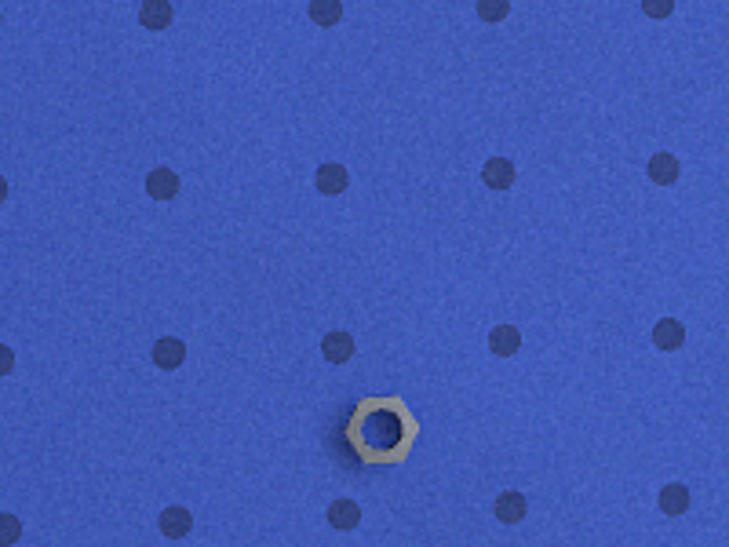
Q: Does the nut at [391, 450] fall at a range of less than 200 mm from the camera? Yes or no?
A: No.
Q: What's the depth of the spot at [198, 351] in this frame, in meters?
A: 0.437 m.
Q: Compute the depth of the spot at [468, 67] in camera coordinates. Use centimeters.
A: 44.2 cm.
